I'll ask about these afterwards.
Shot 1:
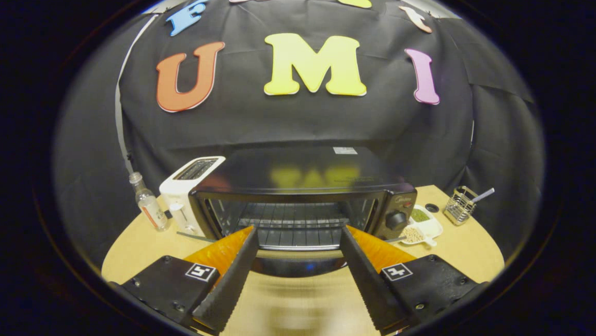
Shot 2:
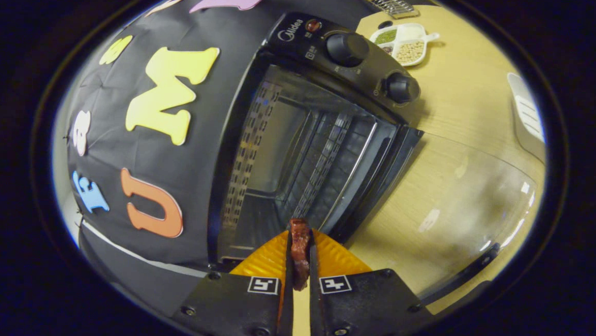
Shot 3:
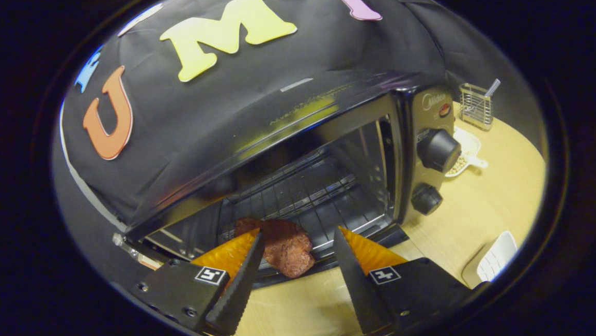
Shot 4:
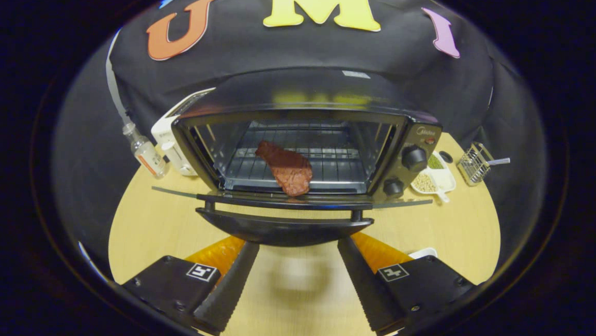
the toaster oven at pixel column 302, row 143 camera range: 33.9 cm
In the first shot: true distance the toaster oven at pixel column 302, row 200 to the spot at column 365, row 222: 12.8 cm
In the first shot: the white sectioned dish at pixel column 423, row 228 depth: 30.7 cm
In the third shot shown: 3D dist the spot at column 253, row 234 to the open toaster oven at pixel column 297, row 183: 15.0 cm
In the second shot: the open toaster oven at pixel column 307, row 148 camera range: 33.4 cm
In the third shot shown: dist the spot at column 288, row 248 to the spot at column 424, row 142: 16.4 cm
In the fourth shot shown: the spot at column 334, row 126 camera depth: 39.1 cm
